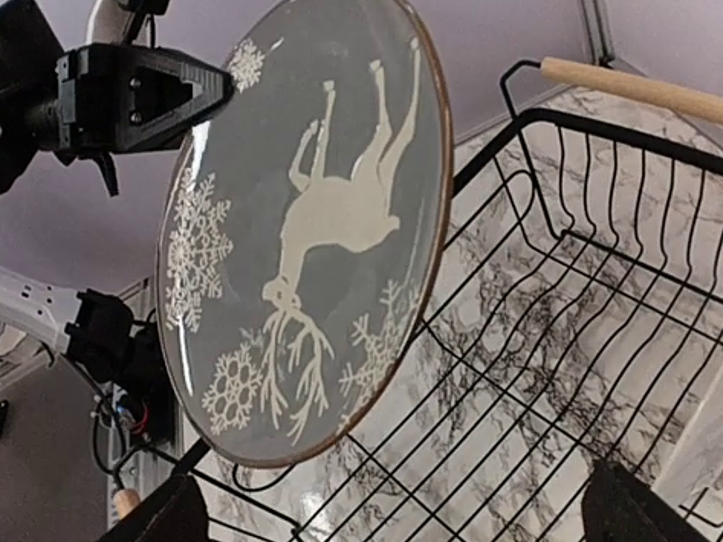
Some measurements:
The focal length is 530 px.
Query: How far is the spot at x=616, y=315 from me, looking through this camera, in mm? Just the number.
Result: 441
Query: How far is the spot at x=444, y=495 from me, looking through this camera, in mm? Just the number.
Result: 413
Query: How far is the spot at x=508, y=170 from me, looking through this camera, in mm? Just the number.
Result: 615
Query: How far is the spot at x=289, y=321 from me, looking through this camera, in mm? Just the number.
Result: 195
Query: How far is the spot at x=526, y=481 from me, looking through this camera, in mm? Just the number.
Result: 390
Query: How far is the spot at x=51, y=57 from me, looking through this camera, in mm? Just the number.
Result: 316
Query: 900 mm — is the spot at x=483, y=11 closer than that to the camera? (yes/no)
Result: Yes
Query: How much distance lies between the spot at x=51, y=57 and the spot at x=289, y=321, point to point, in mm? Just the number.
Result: 290
